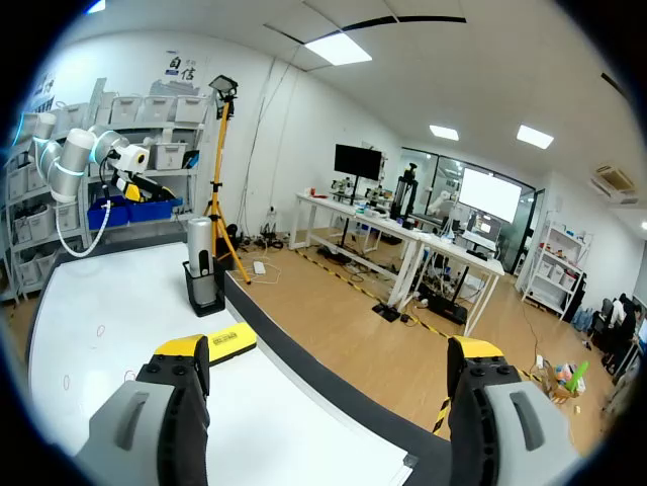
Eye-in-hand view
farther from lens, the surface at (416,326) or the probe near (201,259)	surface at (416,326)
more distant of the surface at (336,323) / the surface at (233,228)	surface at (233,228)
sensor-to-surface at (263,246) distance (m)	2.72
distance camera to the surface at (200,147) (m)	1.61
depth to the surface at (438,89) (m)	2.16
